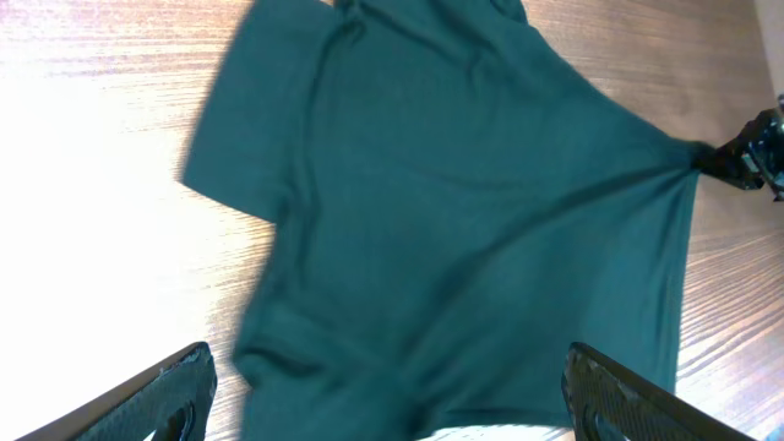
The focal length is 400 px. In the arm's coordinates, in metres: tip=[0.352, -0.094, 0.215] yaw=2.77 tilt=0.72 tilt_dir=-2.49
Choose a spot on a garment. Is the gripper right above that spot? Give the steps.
Garment: at (474, 197)
Spot straight below the gripper: (265, 303)
Gap right in the image ≈ 0.196 m
Gap up in the image ≈ 0.101 m
Image right, in the arm's axes = (cos(yaw), sin(yaw)) = (cos(2.77), sin(2.77)) = (-0.932, 0.363)
Image up, in the arm's axes = (-sin(yaw), cos(yaw)) = (-0.363, -0.932)
Move = gap right × image right + gap up × image up = 0.196 × (-0.932, 0.363) + 0.101 × (-0.363, -0.932) = (-0.219, -0.023) m
Target = tip + move = (0.352, -0.094) + (-0.219, -0.023) = (0.133, -0.117) m
Length of the move = √((-0.219)² + (-0.023)²) = 0.220 m
Lined up (within 0.02 m)? 0.220 ≥ 0.02, so no
